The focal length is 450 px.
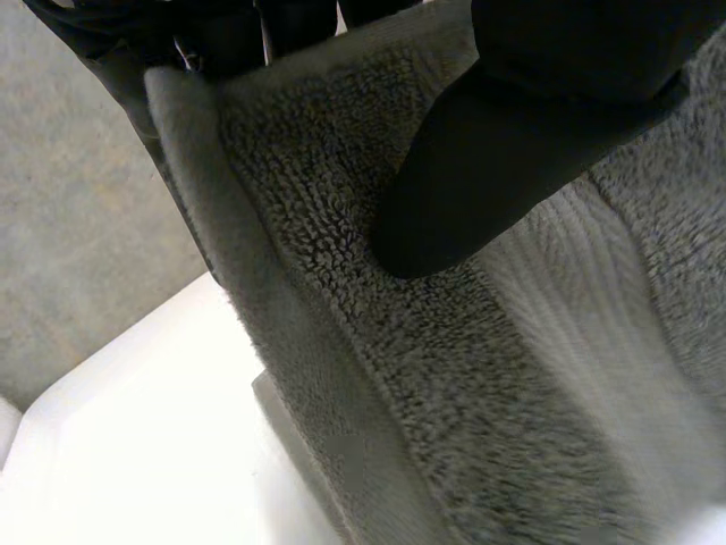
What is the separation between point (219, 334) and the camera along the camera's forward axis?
18.50 inches

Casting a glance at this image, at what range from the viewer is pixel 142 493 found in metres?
0.317

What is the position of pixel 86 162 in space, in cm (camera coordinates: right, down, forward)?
(-34.9, -14.3, 55.6)

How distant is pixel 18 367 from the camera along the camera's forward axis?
22.24 inches

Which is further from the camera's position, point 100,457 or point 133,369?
point 133,369

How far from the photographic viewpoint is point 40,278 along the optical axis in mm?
557

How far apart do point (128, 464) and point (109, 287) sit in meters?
0.318

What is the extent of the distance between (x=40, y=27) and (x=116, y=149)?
14.7cm

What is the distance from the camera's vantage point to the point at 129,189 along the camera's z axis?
0.586 meters

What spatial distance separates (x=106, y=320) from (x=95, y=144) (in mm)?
232

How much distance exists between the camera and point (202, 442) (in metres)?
0.336

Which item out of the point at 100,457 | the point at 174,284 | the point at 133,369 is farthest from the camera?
the point at 174,284

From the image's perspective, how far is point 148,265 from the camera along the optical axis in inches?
24.20

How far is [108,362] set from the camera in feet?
1.812

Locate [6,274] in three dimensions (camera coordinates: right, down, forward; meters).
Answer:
(-0.438, -0.003, 0.540)

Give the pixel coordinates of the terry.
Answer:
(374,341)

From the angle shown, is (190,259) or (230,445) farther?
(190,259)

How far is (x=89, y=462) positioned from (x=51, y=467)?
2.20 inches
